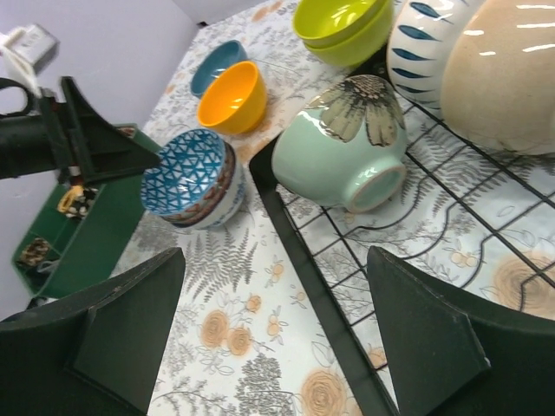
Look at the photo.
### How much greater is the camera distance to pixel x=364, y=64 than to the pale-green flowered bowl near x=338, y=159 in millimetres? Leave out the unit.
69

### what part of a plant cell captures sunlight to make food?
the chloroplast

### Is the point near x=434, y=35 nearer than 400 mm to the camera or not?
Yes.

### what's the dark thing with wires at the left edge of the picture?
a robot gripper

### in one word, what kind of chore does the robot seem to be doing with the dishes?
stacking

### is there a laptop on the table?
no, there's no laptop on the table.

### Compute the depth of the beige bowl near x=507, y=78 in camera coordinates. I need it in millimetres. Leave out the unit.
185

